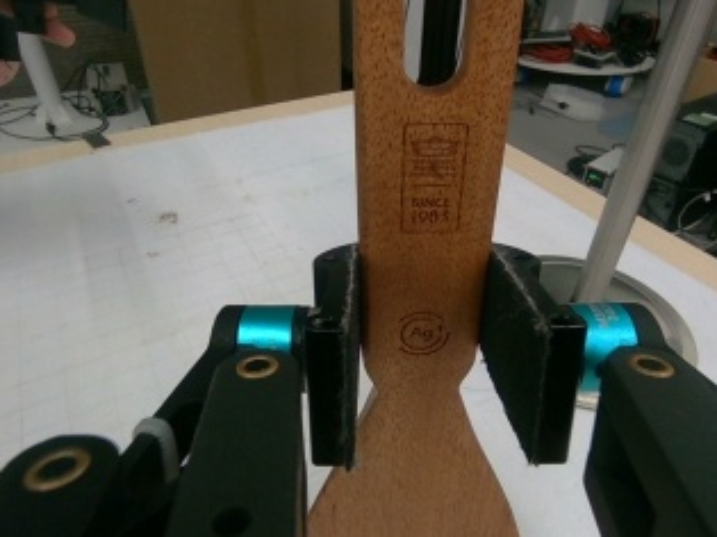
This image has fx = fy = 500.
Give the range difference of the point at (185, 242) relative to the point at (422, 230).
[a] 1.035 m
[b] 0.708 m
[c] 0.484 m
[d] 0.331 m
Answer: [d] 0.331 m
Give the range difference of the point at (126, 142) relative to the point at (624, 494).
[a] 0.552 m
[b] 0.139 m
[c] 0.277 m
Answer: [a] 0.552 m
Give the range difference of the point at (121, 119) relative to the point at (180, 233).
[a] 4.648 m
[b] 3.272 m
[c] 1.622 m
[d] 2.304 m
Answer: [c] 1.622 m
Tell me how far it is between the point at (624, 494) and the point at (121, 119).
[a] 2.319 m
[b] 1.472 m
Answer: [a] 2.319 m
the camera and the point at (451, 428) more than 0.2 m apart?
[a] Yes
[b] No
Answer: [b] No
